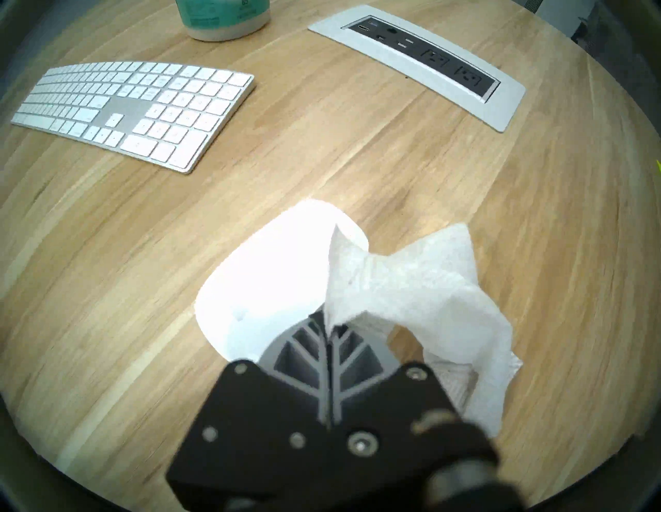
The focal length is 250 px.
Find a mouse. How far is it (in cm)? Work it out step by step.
Position in the image: (272, 279)
Opposite edges: (205, 336), (350, 218)
Apparent span = √((350 - 205)² + (336 - 218)²) = 187 px
Actual span ≈ 11.3 cm
Depth = focal length · actual span / apparent span = 250 · 11.3 / 187 = 15.1 cm
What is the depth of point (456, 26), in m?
0.292
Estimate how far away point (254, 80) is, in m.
0.220
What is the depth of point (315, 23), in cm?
26.5
